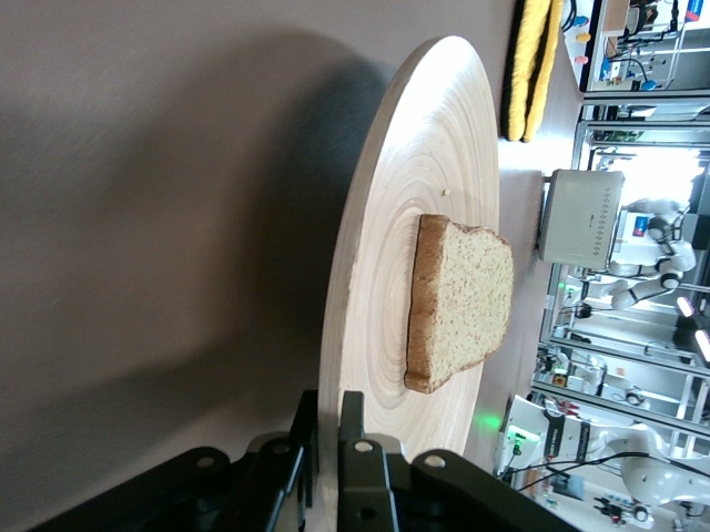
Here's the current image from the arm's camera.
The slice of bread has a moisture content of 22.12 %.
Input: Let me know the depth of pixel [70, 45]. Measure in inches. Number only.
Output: 4.6
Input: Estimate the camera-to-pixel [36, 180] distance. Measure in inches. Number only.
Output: 4.5
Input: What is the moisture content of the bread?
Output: The bread's moisture content is 22.12 %.
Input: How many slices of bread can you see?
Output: There is one slice of bread.
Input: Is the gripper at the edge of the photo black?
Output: Yes, it's black.
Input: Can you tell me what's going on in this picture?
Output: A slice of bread sits on a round wooden board in a robotics lab, with a black gripper reaching in and white robot arms in the background.
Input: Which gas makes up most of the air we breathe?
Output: Nitrogen makes up most of the air we breathe.
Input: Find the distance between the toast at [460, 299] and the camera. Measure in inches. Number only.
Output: 12.0
